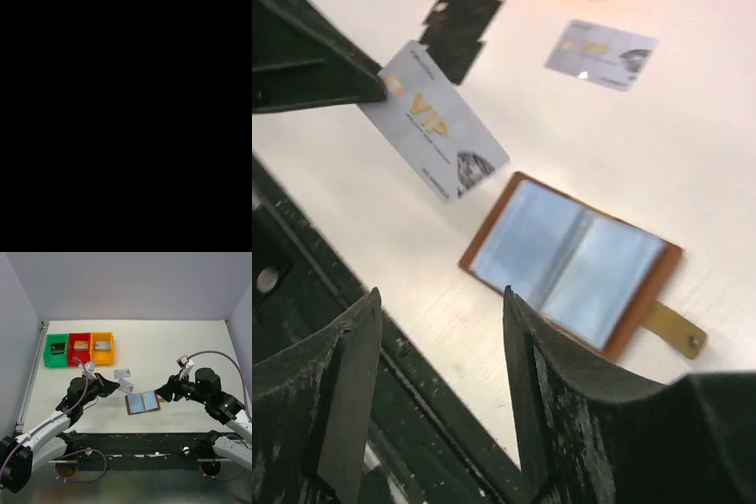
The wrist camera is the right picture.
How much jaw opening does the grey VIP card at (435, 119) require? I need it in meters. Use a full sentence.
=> The grey VIP card at (435, 119) is roughly 0.050 meters across.
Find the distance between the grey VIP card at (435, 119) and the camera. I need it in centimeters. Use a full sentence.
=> Measured from the camera, the grey VIP card at (435, 119) is 24.2 centimeters away.
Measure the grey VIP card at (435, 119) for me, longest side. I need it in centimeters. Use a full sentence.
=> The estimated length of the grey VIP card at (435, 119) is 8.3 centimeters.
